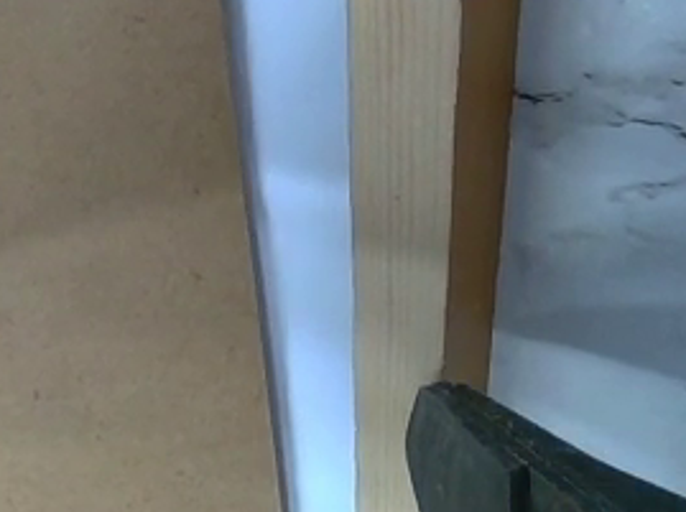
What depth does the camera see pixel (149,480) at (centimetres)? Just the number.

21.1

Which is at a greater distance from the camera, pixel (646,154) or pixel (49,235)?

pixel (49,235)

Estimate how far from the lens pixel (391,215) is. Use centimetres. Just the number.

14.0

How far is it from pixel (432,459) over to pixel (465,258) (centimetres)? Just the number.

2.9

Pixel (465,258) — depth (centimetres)? Just the number.

14.7

Work out how far pixel (192,159) is from pixel (49,235). Use centimetres. Just the number.

3.2

What's the depth of pixel (192,159) in this frame (centimetres)? Just the number.

17.0

